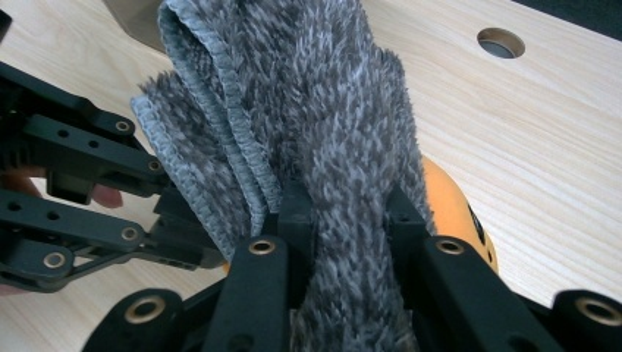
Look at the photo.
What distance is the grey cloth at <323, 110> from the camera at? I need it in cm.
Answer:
8.7
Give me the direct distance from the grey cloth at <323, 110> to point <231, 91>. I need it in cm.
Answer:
2.8
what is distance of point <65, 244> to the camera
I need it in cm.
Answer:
10.8
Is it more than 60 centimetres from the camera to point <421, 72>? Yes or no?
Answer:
No
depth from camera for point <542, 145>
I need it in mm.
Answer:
271
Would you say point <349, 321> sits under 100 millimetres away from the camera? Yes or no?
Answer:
Yes
